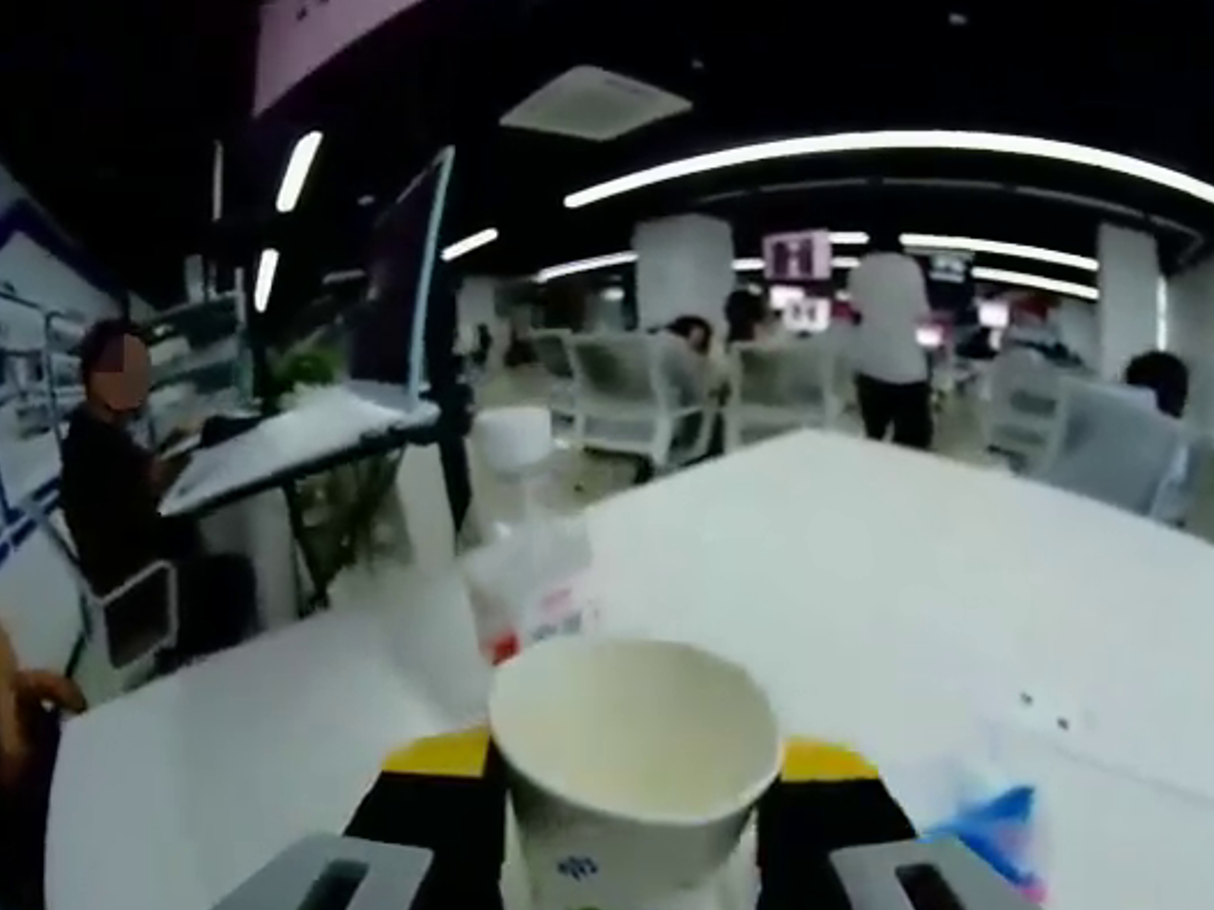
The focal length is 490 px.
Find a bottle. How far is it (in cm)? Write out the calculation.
Pixel: (527, 568)
Edges: (477, 540), (580, 517)
Apparent size = sqrt((580 - 477)^2 + (540 - 517)^2) = 106 px
Physical size ≈ 4.4 cm
Distance from the camera = focal length * physical size / apparent size = 490 * 4.4 / 106 = 20.3 cm
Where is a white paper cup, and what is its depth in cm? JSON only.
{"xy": [640, 743], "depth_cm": 8.5}
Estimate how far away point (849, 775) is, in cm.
8.1
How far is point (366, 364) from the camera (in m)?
0.513
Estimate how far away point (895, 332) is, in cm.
207.4
